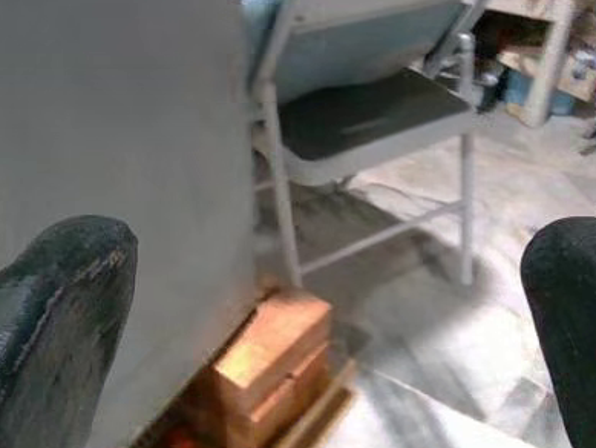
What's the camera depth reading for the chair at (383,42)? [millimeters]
965
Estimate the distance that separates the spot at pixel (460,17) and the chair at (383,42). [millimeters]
150
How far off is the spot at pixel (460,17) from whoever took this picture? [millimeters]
1016
